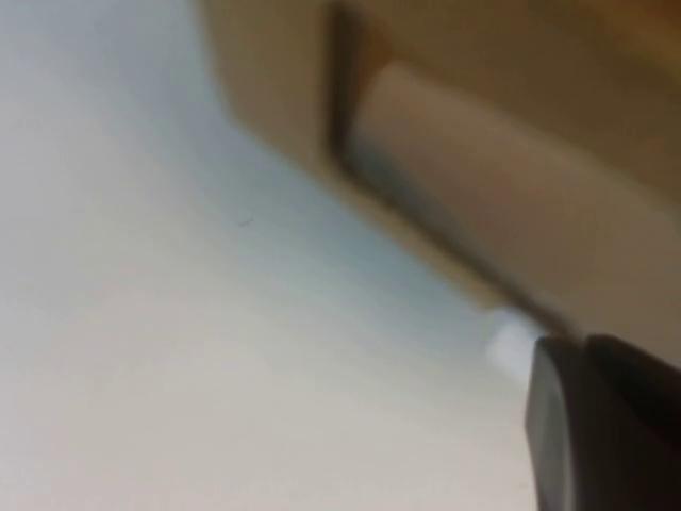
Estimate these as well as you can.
Of pixel column 105, row 409 and pixel column 122, row 77, nearest the camera position is pixel column 105, row 409.
In the comparison between pixel column 360, row 396 and pixel column 33, row 89, the closer to the camera is pixel column 360, row 396.
The direct distance between pixel column 133, row 375 and pixel column 33, row 89 works out to 17 centimeters.
Relative to the camera, pixel column 153, row 300 sits at a depth of 31 centimeters.
In this image, the depth of pixel column 234, row 437 is roughly 29 centimeters.
Going straight from pixel column 122, row 77 to pixel column 153, row 300 covers 13 centimeters.
Pixel column 133, row 375 has a depth from the camera of 29 centimeters.
